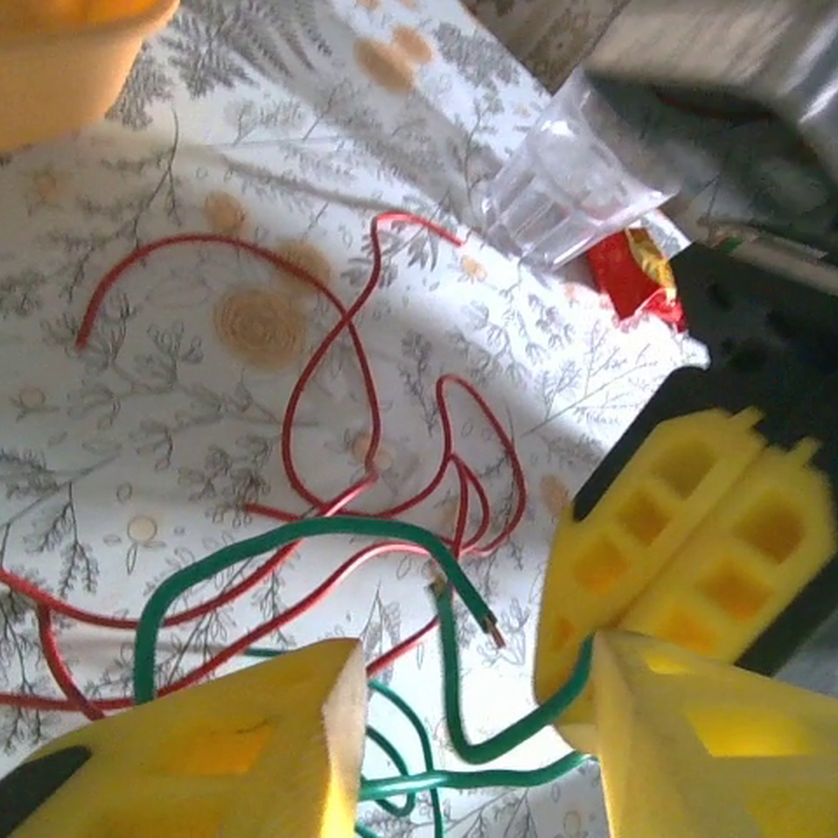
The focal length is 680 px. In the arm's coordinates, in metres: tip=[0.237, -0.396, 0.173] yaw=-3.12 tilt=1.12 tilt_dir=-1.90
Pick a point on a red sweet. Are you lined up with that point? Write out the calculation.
Red sweet: at (634, 276)
Spot straight below the gripper: (183, 761)
Offset right in the image: about 0.207 m
Offset up in the image: about 0.276 m
Image right, in the arm's axes = (cos(yaw), sin(yaw)) = (cos(-3.12), sin(-3.12)) = (-1.000, -0.022)
Image up, in the arm's axes = (-sin(yaw), cos(yaw)) = (0.022, -1.000)
Move = offset right * image right + offset up * image up = 0.207 * (-1.000, -0.022) + 0.276 * (0.022, -1.000) = (-0.201, -0.281) m
Goal = tip + move = (0.237, -0.396) + (-0.201, -0.281) = (0.036, -0.677) m
Distance to move = sqrt((-0.201)^2 + (-0.281)^2) = 0.345 m
Lined up (within 0.02 m)? 0.345 >= 0.02, so no
